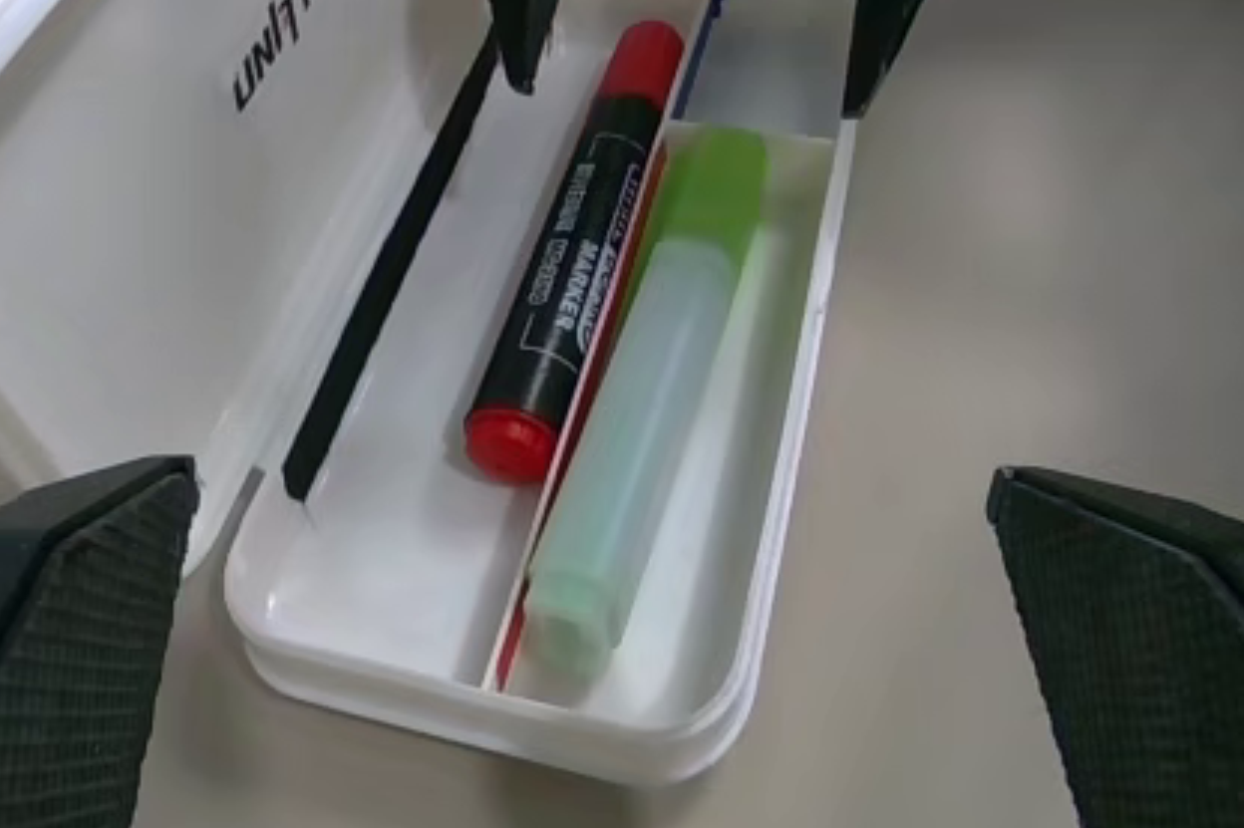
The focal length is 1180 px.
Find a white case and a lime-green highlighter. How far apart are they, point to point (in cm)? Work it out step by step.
White case: pixel (124, 246), depth: about 16.3 cm
Lime-green highlighter: pixel (596, 542), depth: about 18.3 cm
Offset in the image plane: about 8.0 cm
Depth offset = 18.3 - 16.3 = 2.0 cm
Straight-line distance = sqrt(offset in the image plane^2 + depth offset^2) = sqrt(8.0^2 + 2.0^2) = 8.2 cm
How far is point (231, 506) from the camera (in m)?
0.20
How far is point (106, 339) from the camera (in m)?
0.16
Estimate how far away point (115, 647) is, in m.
0.08
